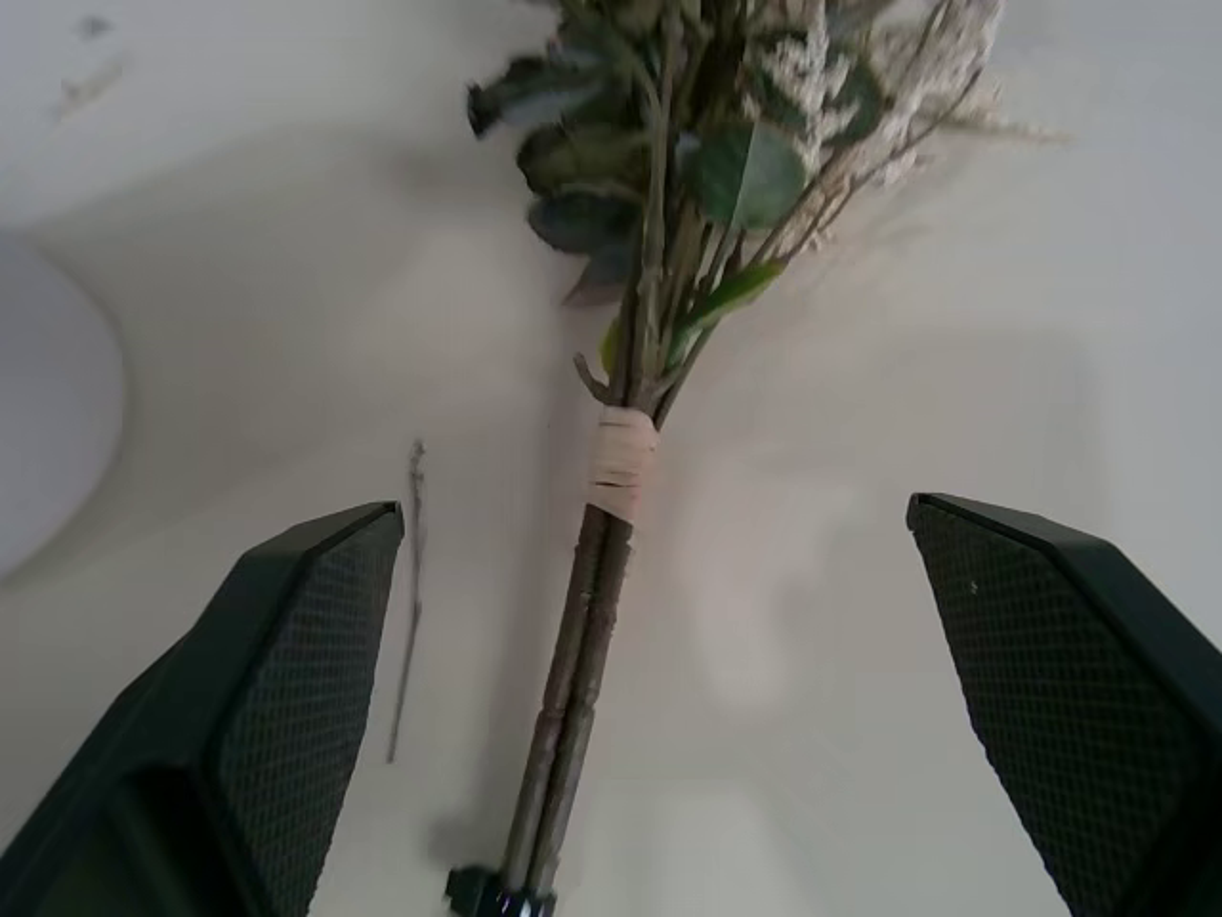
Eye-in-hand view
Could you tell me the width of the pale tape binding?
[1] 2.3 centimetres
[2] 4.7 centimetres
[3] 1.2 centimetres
3
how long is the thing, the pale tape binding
2.3 centimetres.
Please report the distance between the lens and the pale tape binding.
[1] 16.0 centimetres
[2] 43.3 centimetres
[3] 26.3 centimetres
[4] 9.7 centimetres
1
